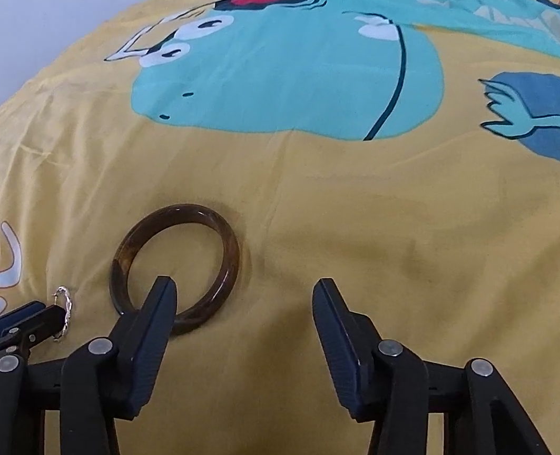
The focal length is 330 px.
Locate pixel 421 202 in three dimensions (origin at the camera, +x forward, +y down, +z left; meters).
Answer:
(0.158, -0.012, -0.074)

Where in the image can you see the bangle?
(176, 282)

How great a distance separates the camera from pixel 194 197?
18.8cm

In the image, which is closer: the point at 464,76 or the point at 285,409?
the point at 285,409

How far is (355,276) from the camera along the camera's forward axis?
0.473ft

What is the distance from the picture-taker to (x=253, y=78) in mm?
259

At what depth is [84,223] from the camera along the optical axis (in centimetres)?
19.8

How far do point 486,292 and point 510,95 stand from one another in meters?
0.168

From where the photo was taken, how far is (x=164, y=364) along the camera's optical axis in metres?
0.136

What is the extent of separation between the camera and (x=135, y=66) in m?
0.346

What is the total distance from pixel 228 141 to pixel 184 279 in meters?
0.101

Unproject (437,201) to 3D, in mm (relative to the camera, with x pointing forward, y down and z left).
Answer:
(156, -12, -83)

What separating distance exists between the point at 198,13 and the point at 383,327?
1.738ft

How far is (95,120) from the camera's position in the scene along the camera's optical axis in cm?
27.7

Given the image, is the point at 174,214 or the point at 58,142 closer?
the point at 174,214

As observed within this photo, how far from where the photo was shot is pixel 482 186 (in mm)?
155

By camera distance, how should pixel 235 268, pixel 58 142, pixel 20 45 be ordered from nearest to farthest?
pixel 235 268 < pixel 58 142 < pixel 20 45

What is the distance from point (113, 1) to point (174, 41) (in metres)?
1.668
